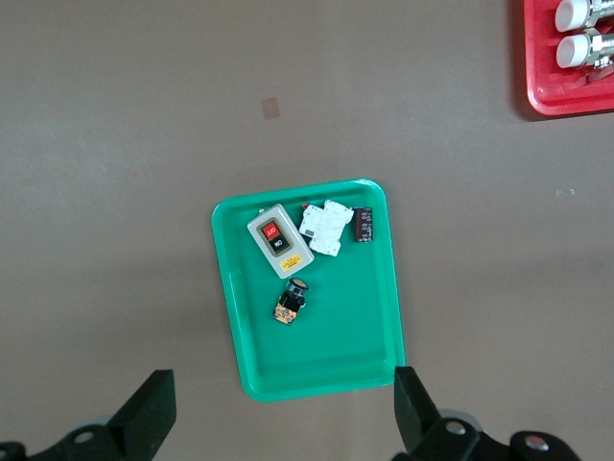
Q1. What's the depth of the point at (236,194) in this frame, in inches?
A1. The depth is 22.7 in.

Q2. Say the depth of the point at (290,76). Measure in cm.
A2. It's 55.2 cm away.

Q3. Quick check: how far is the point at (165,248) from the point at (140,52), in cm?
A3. Estimated: 29.5 cm.

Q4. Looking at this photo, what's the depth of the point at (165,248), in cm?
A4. It's about 59.0 cm away.

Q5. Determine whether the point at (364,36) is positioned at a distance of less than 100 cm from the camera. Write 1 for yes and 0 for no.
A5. 1

